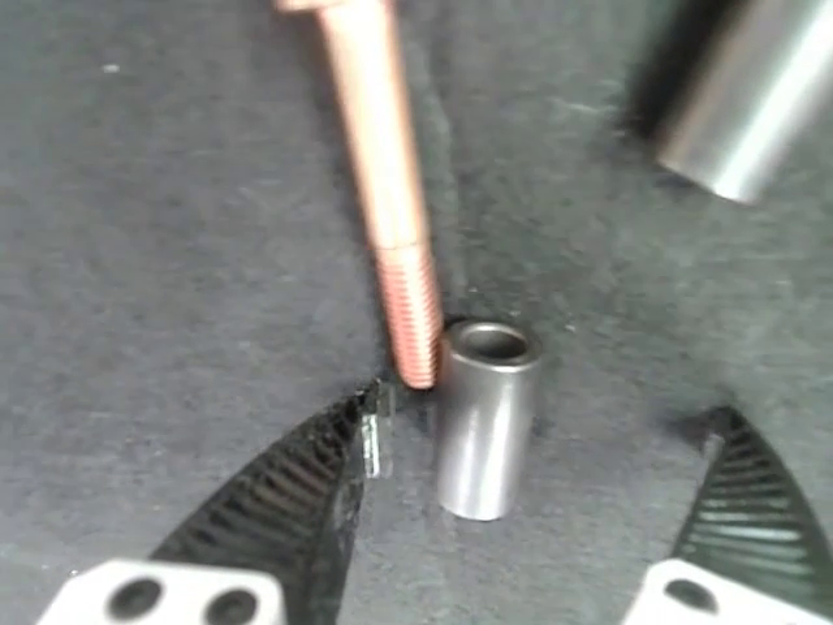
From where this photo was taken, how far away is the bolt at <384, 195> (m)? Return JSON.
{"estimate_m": 0.101}
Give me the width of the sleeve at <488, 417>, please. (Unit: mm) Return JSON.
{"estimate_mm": 19}
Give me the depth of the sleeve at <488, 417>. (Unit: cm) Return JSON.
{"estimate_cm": 11.6}
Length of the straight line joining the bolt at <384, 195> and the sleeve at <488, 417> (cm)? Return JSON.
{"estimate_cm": 4.7}
